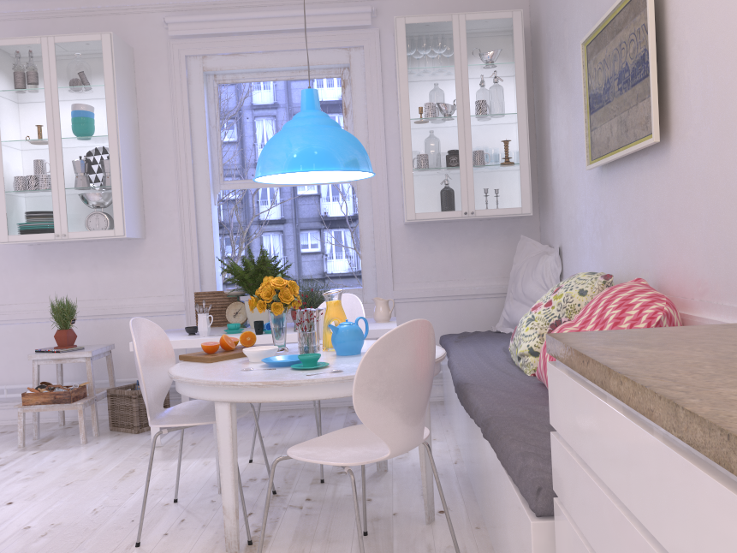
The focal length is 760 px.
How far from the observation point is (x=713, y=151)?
2.39 meters

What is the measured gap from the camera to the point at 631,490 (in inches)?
45.2

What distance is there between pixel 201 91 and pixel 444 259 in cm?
205

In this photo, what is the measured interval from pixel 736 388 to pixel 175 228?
471 cm

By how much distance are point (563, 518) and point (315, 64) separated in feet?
13.9

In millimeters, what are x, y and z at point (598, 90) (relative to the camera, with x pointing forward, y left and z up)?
(3415, -1045, 845)

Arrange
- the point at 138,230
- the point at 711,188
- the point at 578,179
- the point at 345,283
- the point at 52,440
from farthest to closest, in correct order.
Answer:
the point at 345,283 → the point at 138,230 → the point at 52,440 → the point at 578,179 → the point at 711,188

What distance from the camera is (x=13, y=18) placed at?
529 cm

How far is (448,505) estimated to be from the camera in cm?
310

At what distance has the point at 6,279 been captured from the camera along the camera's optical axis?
5.37 meters

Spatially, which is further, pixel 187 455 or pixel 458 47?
pixel 458 47

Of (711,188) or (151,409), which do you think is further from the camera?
(151,409)

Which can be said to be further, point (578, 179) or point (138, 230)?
point (138, 230)

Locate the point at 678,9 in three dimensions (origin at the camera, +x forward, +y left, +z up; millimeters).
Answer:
(2613, -1078, 928)

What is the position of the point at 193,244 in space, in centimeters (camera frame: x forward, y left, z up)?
(532, 121, 22)

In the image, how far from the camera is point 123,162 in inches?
196

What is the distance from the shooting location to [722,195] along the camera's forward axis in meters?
2.34

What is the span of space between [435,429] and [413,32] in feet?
8.15

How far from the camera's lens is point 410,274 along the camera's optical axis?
208 inches

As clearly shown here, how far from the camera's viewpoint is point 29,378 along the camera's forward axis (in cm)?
538

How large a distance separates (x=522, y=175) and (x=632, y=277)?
170 cm

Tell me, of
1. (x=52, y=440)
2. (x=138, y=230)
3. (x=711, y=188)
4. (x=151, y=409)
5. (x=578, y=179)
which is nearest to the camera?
(x=711, y=188)

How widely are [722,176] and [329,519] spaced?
1924 millimetres
